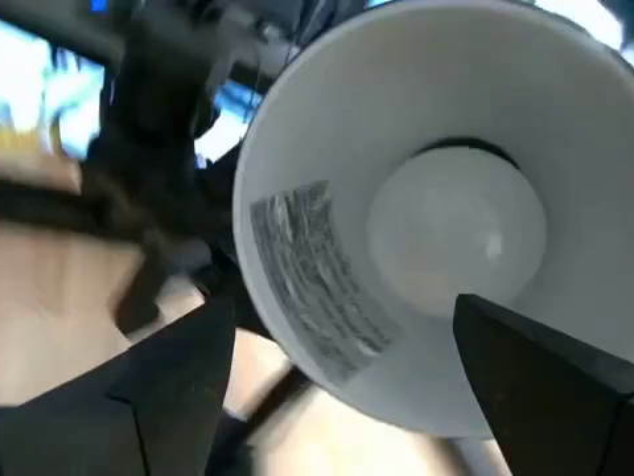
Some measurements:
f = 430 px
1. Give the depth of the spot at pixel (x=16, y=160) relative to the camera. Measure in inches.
20.2 inches.
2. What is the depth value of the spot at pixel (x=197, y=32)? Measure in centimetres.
23.0 centimetres.
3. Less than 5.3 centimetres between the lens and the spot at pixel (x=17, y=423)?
Yes.
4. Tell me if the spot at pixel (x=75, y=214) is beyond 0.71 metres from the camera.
No.
